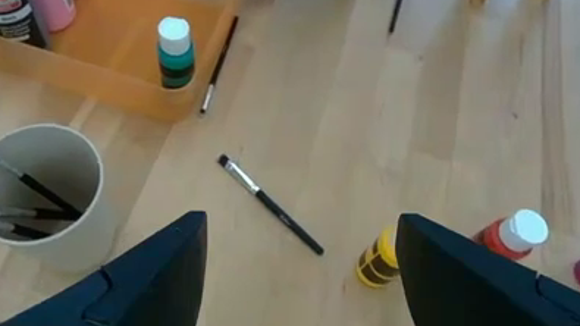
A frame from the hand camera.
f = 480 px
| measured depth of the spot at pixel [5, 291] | 15 in. |
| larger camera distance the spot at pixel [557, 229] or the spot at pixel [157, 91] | The spot at pixel [557, 229]. |
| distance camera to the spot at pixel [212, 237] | 17 in. |
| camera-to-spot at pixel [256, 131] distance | 19 in. |
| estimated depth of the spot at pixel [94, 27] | 20 in. |
